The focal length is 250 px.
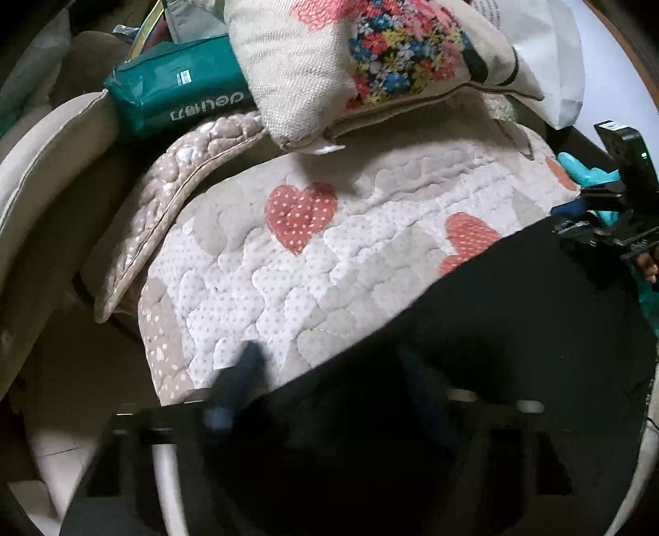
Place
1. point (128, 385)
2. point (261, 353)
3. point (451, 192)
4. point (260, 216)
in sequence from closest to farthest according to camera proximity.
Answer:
point (261, 353) → point (260, 216) → point (451, 192) → point (128, 385)

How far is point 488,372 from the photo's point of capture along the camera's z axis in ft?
0.375

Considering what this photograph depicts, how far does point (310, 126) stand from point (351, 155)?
0.199 feet

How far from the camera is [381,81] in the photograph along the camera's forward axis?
11.7 centimetres

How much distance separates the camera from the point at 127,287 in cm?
13.1

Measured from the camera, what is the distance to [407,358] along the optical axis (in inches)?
4.24

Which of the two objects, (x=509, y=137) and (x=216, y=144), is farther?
(x=509, y=137)

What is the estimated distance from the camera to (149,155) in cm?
15.2

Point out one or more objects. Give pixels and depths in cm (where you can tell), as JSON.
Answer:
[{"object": "quilt", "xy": [264, 289], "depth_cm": 12.8}, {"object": "black pants", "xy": [515, 330]}]

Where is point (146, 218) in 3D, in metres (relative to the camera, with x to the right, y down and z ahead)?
(-0.126, -0.041, 0.138)

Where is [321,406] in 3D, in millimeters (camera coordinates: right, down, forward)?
(-3, 58, 104)

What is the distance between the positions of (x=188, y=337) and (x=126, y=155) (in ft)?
0.515

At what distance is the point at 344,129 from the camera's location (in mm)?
129

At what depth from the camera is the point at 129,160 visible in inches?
5.50

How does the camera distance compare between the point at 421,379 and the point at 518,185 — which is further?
the point at 518,185

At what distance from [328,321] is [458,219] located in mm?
124

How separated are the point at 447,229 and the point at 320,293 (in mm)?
101

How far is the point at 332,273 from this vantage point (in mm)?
134
